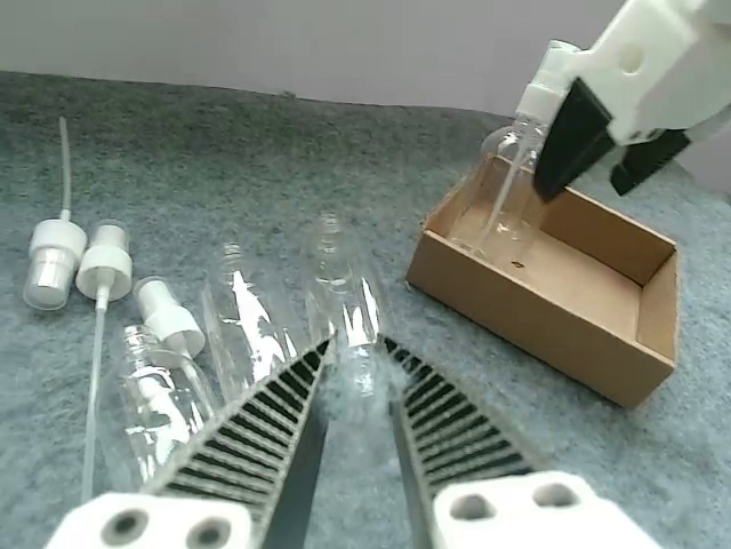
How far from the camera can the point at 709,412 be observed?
0.316 meters

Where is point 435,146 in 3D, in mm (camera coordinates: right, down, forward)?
(65, -118, 480)

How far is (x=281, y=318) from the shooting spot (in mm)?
274

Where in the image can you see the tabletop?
(230, 150)

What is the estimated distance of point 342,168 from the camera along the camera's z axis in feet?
1.332

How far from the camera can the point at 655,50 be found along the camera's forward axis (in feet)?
0.568

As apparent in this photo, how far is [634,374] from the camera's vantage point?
28.0 cm

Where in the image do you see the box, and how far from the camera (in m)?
(537,302), 0.286 m

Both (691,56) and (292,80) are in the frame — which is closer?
(691,56)

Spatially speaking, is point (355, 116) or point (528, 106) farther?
point (355, 116)

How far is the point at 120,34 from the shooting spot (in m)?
0.385

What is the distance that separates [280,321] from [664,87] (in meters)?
0.197

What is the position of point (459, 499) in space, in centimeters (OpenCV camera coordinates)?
(1.4, 3.4, 7.8)

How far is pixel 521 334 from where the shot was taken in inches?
11.90

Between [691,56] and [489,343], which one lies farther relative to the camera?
[489,343]

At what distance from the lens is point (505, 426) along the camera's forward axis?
95mm

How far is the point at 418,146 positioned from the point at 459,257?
0.670 feet

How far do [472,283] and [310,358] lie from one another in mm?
189

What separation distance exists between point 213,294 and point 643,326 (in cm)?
28.0
